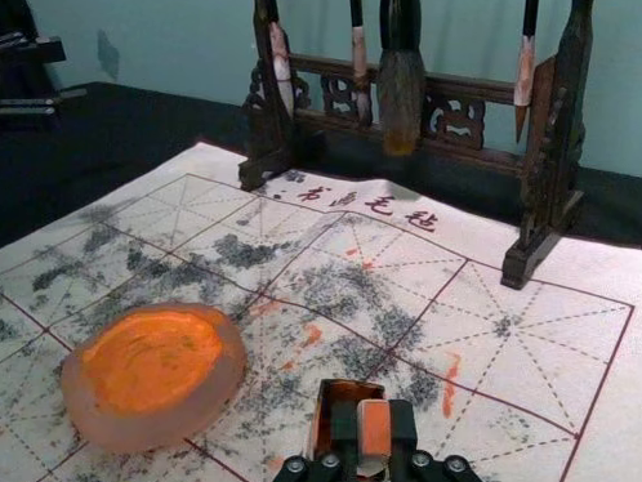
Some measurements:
Question: What's nearer the camera in this picture, the orange-ended block or the point at [600, 179]? Answer in a sentence.
Answer: In the comparison between the orange-ended block and the point at [600, 179], the closer to the camera is the orange-ended block.

Question: Given the point at [616, 387] and the point at [210, 320], return the one farther from the camera. Answer in a sentence.
Answer: Between the point at [616, 387] and the point at [210, 320], the greater distance from the camera belongs to the point at [210, 320].

